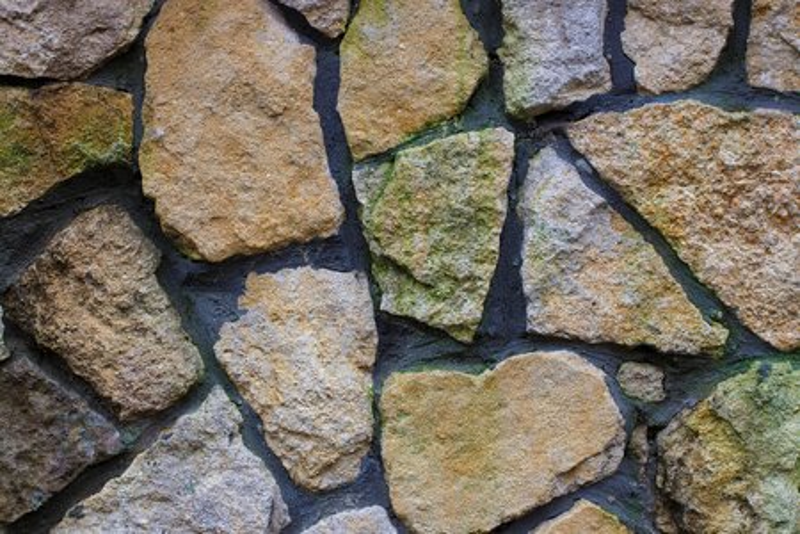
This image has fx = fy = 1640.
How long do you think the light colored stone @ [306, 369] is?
Maybe 0.9 ft.
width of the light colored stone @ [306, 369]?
It measures about 0.6 ft.
